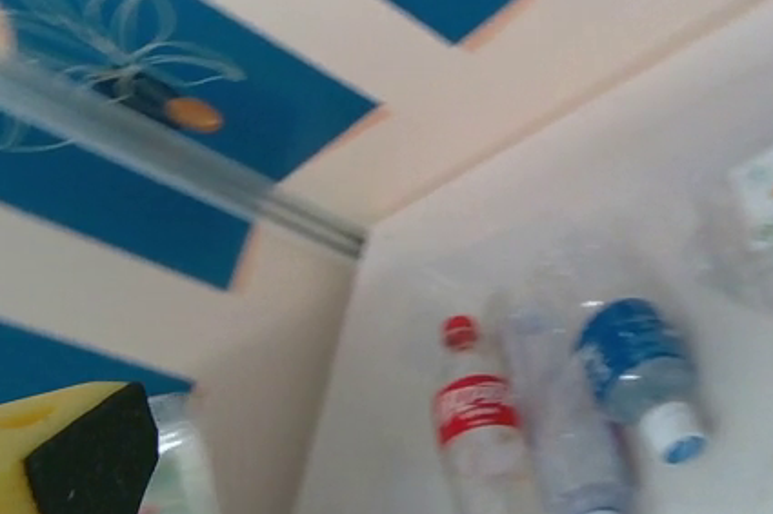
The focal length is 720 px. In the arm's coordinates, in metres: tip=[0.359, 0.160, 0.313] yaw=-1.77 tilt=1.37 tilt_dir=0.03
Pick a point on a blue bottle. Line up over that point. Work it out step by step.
Blue bottle: at (637, 365)
Spot straight below the gripper: below the image
Gap right in the image: about -0.155 m
Gap up in the image: about 0.170 m
Image right, in the arm's axes = (cos(yaw), sin(yaw)) = (cos(-1.77), sin(-1.77)) = (-0.198, -0.980)
Image up, in the arm's axes = (-sin(yaw), cos(yaw)) = (0.980, -0.198)
Move = gap right * image right + gap up * image up = -0.155 * (-0.198, -0.980) + 0.170 * (0.980, -0.198) = (0.197, 0.118) m
Target = tip + move = (0.359, 0.160) + (0.197, 0.118) = (0.556, 0.278) m
Distance to move = sqrt(0.197^2 + 0.118^2) = 0.230 m
Lined up before moving (within 0.02 m)? 0.230 >= 0.02, so no
